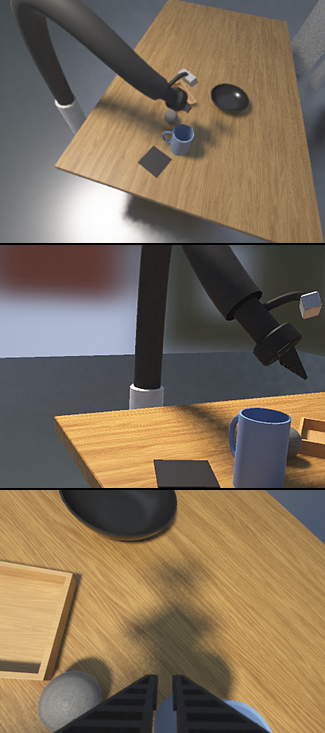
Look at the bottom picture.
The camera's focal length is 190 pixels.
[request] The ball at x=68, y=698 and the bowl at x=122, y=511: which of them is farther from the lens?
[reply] the bowl
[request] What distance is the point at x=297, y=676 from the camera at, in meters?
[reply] 0.294m
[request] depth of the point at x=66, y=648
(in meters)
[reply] 0.229m
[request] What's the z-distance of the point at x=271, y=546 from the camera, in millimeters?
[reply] 386mm
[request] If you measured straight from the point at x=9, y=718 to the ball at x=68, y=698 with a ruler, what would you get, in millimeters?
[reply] 88mm
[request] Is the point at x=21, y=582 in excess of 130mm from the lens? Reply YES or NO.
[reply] YES
